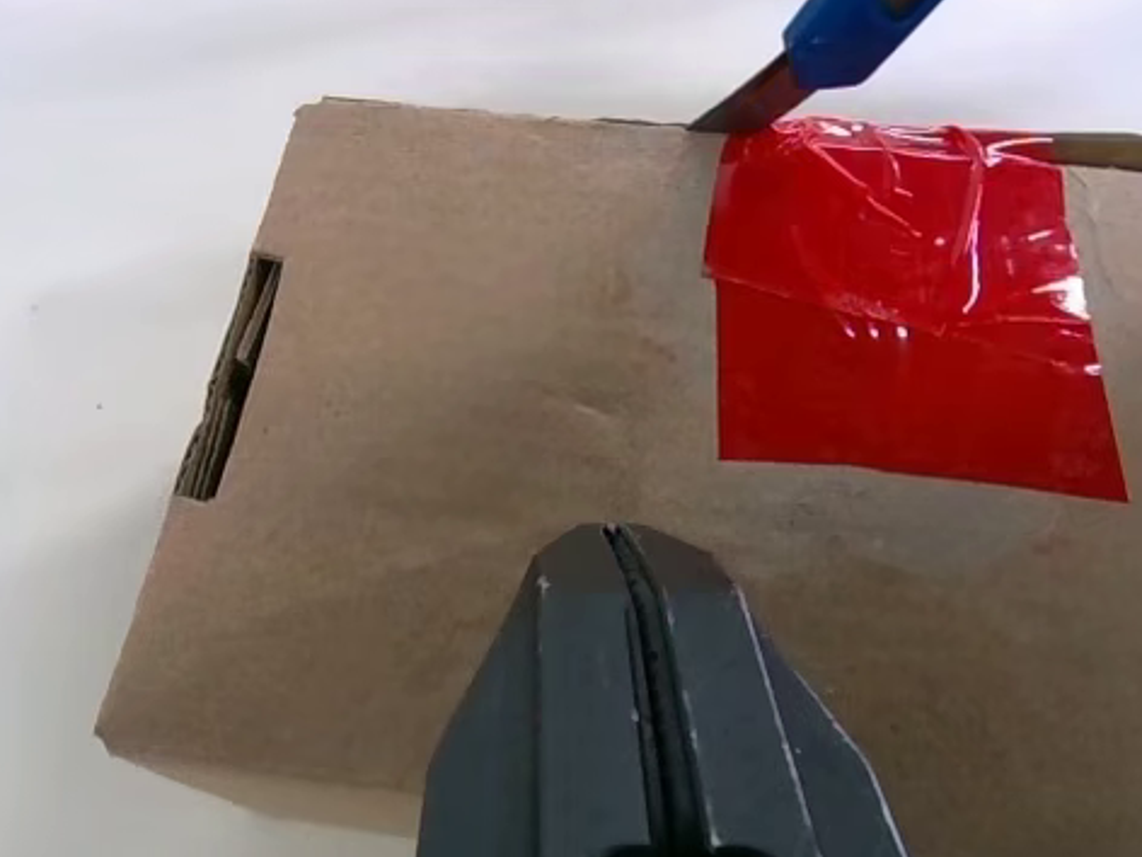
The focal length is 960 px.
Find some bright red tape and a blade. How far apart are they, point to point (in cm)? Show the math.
Bright red tape: pixel (906, 325), depth: about 11.5 cm
Blade: pixel (770, 95), depth: about 12.7 cm
Difference across the image: about 3.6 cm
Depth difference = 12.7 - 11.5 = 1.2 cm
Straight-line distance = sqrt(difference across the image^2 + depth difference^2) = sqrt(3.6^2 + 1.2^2) = 3.8 cm
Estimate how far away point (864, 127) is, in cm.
12.9
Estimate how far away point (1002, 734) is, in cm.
9.2
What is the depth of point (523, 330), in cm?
11.7
